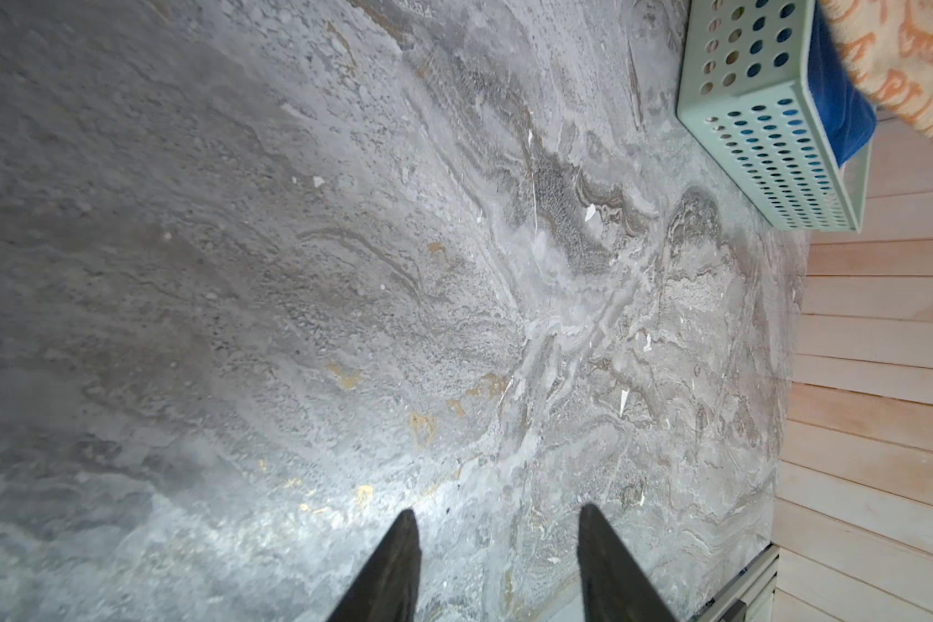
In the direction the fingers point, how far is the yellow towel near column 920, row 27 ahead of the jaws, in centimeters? 19.6 cm
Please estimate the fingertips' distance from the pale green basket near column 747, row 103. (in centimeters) 30.2 cm
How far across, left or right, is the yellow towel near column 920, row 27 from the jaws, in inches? 9.7 in to the right
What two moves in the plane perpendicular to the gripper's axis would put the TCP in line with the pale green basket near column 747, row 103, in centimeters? 17.6 cm to the right, 9.5 cm up
